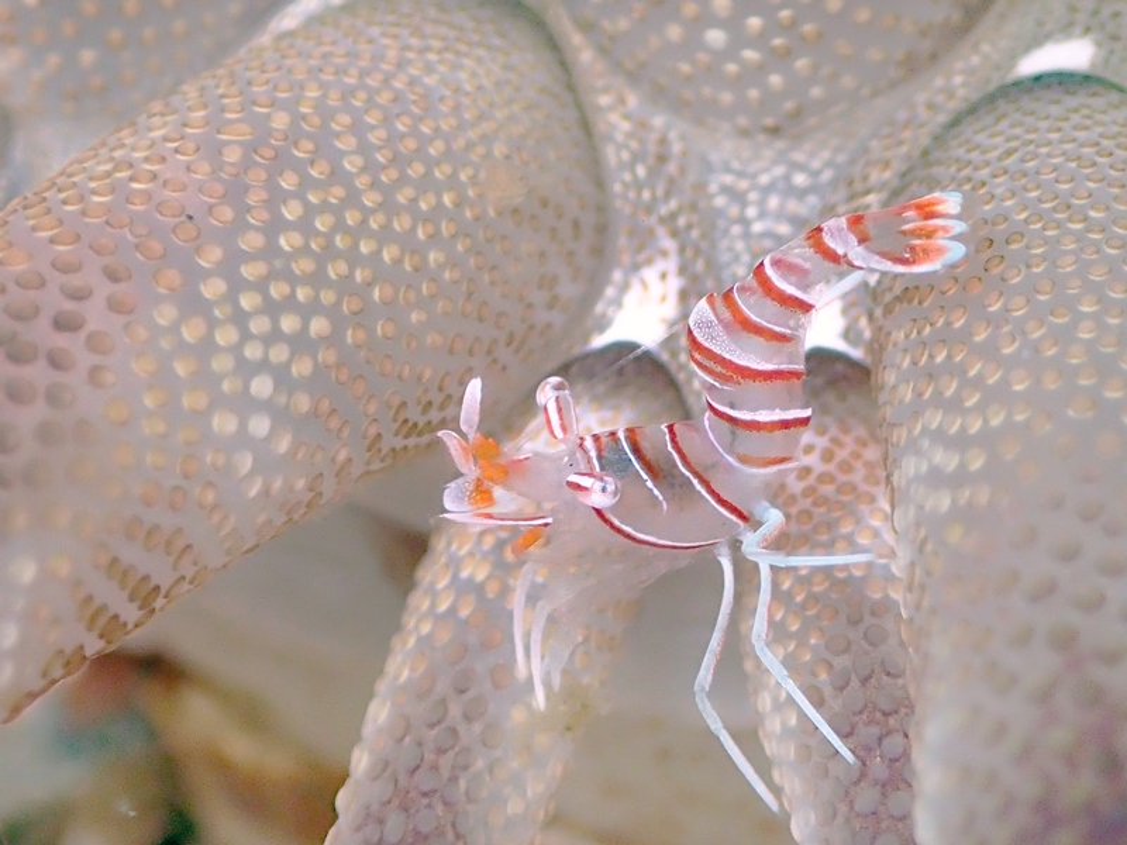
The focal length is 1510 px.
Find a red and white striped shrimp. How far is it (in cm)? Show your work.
Location: (689, 458)
Opposite edges: (516, 644), (951, 192)
Span in pixels = √((951 − 516)² + (644 − 192)²) = 627 px
Physical span ≈ 1.6 cm
Distance = focal length × physical span / span in pixels = 1510 × 1.6 / 627 = 3.9 cm
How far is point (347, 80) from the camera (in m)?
0.041
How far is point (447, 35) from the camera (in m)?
0.045
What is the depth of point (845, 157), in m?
0.045
